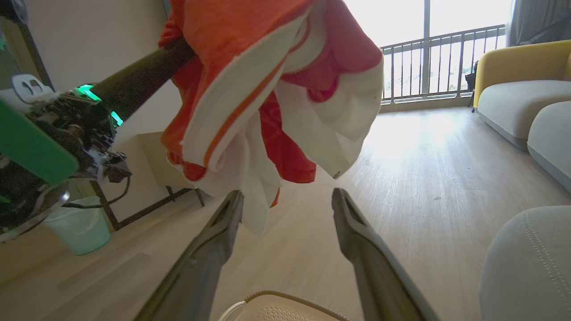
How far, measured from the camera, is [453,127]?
6.538ft

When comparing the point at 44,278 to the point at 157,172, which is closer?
the point at 44,278

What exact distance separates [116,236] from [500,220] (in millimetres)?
1824

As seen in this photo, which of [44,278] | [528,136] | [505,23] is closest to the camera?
[44,278]

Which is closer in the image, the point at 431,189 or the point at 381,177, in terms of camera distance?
the point at 431,189

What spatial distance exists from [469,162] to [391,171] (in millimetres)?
453

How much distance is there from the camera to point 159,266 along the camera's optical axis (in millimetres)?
923

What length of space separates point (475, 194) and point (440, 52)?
2679 mm

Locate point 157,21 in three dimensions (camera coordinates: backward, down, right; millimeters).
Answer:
(-1454, -931, -855)

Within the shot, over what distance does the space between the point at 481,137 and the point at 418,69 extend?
1799 mm

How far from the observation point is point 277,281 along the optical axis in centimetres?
74.5

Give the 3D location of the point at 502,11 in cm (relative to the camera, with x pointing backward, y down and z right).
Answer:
(-241.2, -172.3, 251.1)

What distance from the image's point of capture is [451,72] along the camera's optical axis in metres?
2.863

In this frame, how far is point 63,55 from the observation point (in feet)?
3.630

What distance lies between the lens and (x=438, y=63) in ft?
9.534

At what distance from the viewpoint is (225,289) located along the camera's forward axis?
75.3 centimetres

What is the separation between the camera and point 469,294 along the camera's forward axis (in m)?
0.591

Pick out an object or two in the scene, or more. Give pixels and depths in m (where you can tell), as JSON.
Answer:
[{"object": "garment", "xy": [276, 88]}, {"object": "pale green bin", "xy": [80, 228], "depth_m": 1.071}, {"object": "yellow-backed sofa", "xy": [517, 88]}]
